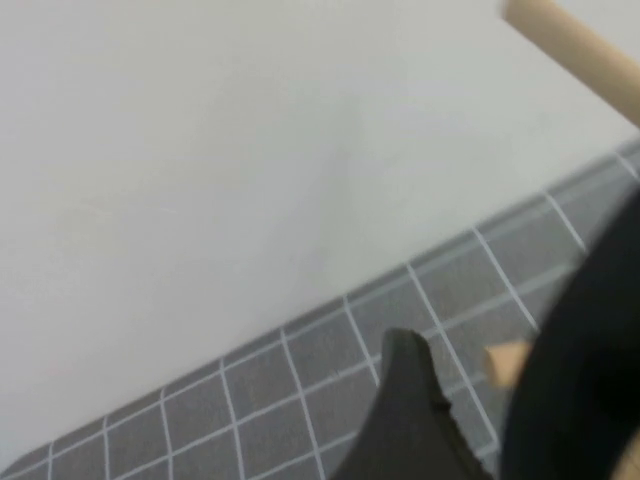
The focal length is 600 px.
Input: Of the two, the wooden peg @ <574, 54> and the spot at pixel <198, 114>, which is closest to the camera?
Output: The wooden peg @ <574, 54>
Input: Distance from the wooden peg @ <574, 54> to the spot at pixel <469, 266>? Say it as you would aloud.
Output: Two hundred twenty-eight millimetres
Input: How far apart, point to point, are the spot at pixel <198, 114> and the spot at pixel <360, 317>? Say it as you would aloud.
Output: One hundred seventy-four millimetres
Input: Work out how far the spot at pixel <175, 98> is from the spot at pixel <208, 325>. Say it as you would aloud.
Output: One hundred sixty-nine millimetres
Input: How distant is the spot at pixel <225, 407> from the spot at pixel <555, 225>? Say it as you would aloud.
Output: Two hundred forty-two millimetres
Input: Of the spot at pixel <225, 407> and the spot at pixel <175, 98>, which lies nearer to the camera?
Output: The spot at pixel <175, 98>
